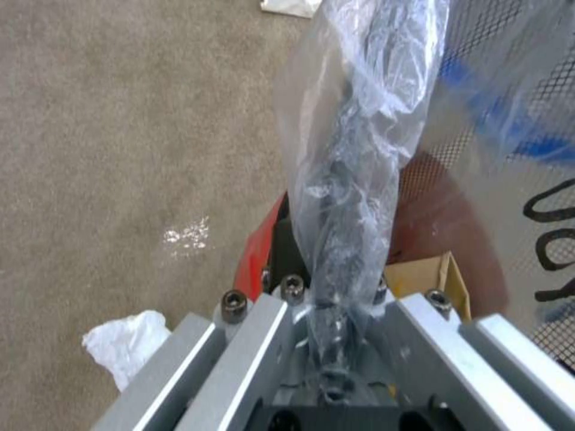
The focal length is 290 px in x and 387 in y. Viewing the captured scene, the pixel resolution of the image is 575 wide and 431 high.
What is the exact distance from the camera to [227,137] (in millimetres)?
535

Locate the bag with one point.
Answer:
[353,180]

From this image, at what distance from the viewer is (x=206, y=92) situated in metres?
0.55

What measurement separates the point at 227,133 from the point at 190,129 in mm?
65

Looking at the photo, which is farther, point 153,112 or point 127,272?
point 153,112

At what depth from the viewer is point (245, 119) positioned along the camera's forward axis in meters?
0.56

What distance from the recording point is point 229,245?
18.81 inches

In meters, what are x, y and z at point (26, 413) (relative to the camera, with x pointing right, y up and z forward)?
(-0.302, -0.174, 0.344)

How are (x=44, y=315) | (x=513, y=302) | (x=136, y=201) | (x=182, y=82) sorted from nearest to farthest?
(x=513, y=302) < (x=44, y=315) < (x=136, y=201) < (x=182, y=82)

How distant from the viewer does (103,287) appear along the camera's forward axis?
40.3 centimetres

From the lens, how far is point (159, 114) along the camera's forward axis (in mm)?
503

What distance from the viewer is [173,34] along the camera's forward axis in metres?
0.56

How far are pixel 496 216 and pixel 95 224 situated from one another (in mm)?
475

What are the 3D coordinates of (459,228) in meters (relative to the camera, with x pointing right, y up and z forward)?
(0.129, -0.008, 0.216)

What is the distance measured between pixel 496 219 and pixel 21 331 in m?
0.51

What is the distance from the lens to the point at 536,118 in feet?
0.55

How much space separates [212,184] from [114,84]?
20.8 cm

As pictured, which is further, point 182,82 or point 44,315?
point 182,82
